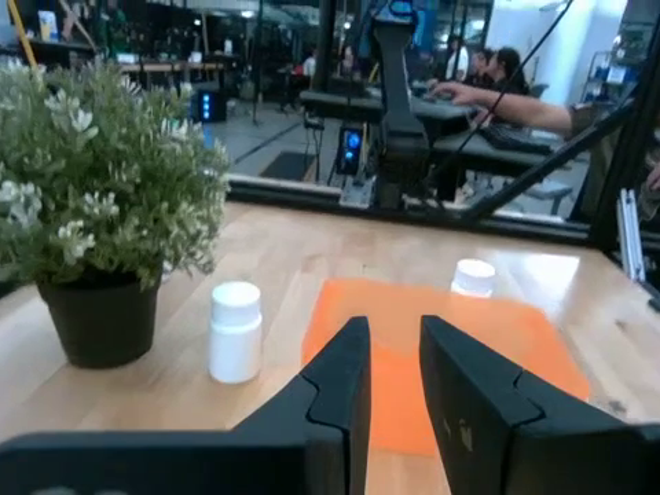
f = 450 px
How far is the spot at pixel (259,200) from where the picture was taken? A rough figure will do.
Answer: 765 mm
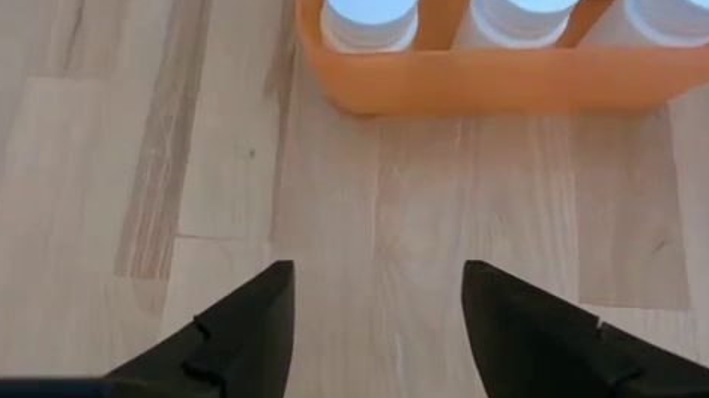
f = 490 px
How far is the spot at pixel (696,319) from where the picture was taken? A rough figure will do.
Answer: 224 mm
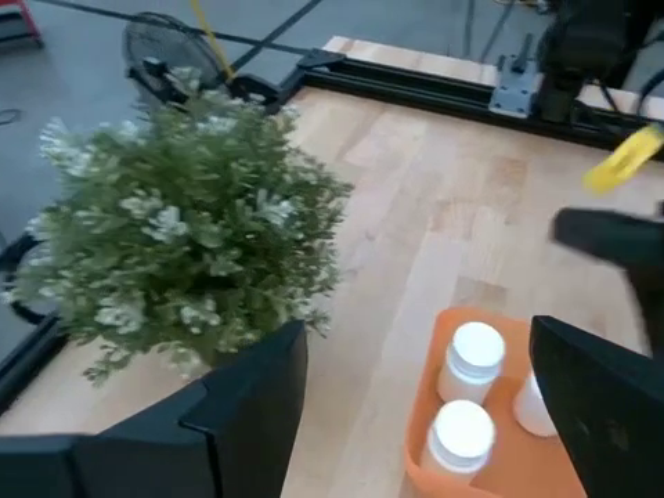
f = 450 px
How far is the spot at pixel (97,91) from where the picture was taken? A rough figure will do.
Answer: 2384 mm
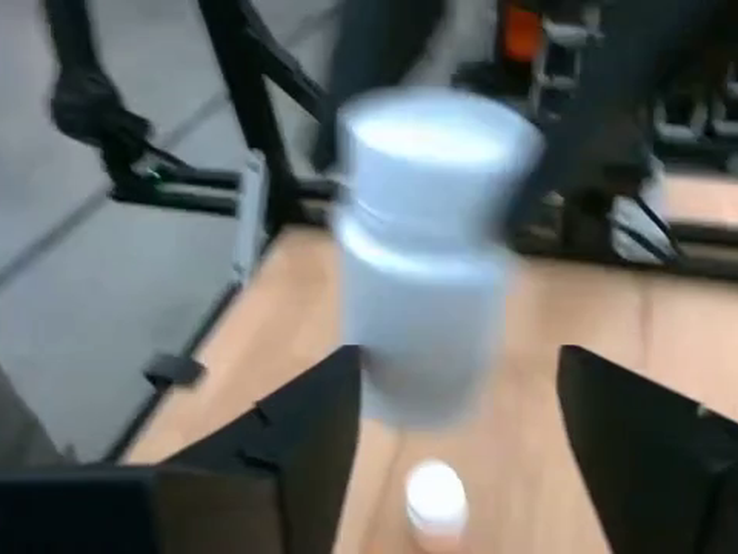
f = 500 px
How far is the spot at pixel (620,450) from where the picture was taken? A rough figure will do.
Answer: 76 mm
